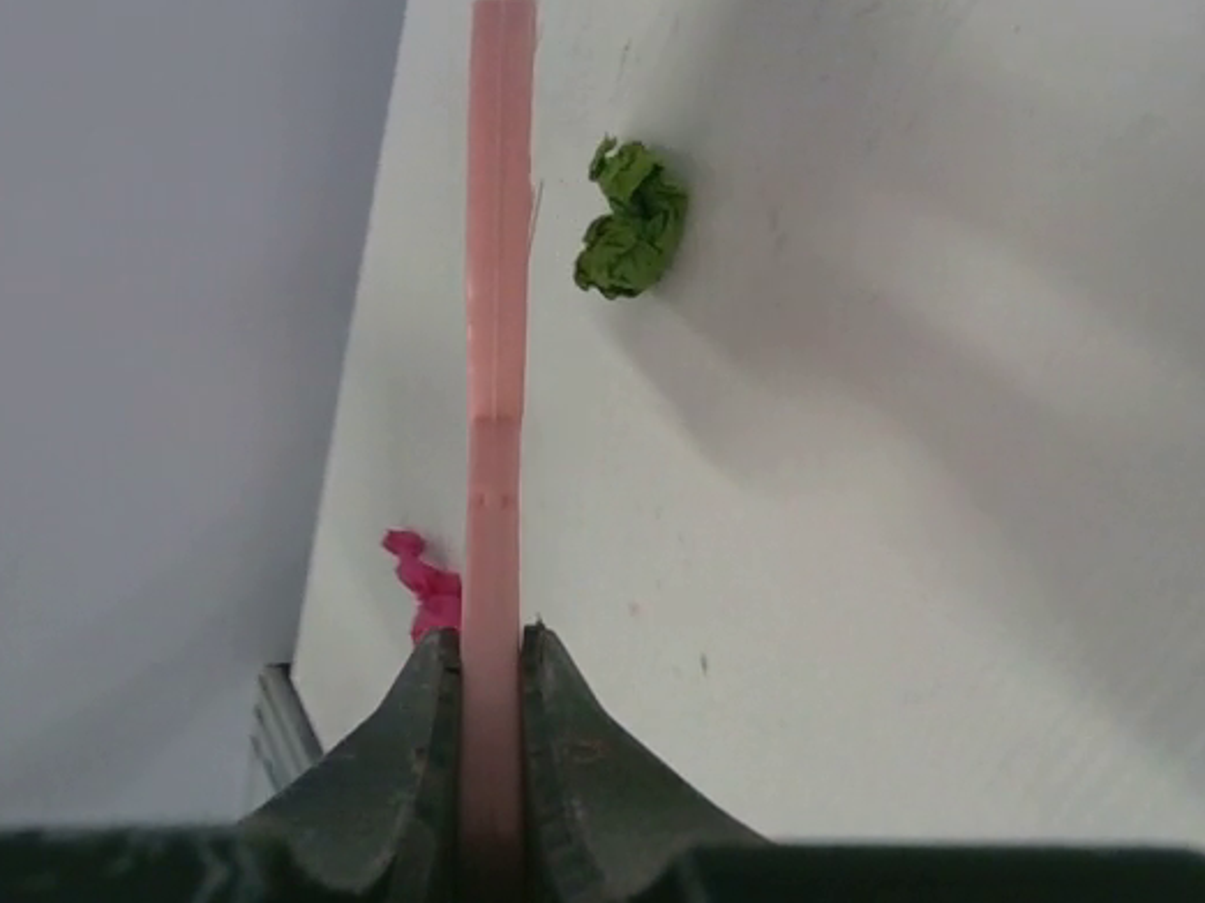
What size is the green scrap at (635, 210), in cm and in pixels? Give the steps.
Physical size ~ 4.3 cm
Edge pixels: (623, 296), (645, 146)
Size in pixels = sqrt((645 - 623)**2 + (296 - 146)**2) = 152 px
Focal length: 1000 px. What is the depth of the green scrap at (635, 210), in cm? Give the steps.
Distance = focal length * physical size / size in pixels = 1000 * 4.3 / 152 = 28.3 cm
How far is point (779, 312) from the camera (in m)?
0.262
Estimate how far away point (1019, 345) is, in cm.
20.5
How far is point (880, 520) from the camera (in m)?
0.239
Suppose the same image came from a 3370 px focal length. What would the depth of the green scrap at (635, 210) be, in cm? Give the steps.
Distance = focal length * physical size / size in pixels = 3370 * 4.3 / 152 = 95.3 cm
